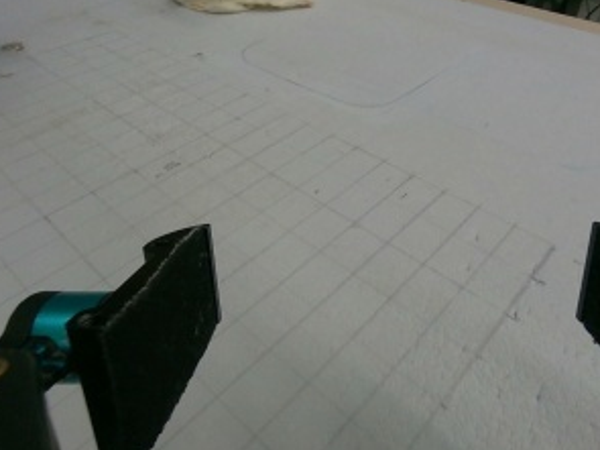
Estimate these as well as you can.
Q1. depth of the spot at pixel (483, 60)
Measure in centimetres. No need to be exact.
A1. 32 centimetres

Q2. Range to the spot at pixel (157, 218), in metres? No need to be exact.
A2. 0.22 metres

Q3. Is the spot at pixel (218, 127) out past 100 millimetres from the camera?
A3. yes

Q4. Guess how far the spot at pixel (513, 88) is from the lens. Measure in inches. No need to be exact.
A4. 11 inches

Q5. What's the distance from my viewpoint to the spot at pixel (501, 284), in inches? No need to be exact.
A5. 7 inches

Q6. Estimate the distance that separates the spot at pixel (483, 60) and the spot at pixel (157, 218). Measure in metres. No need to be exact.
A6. 0.26 metres

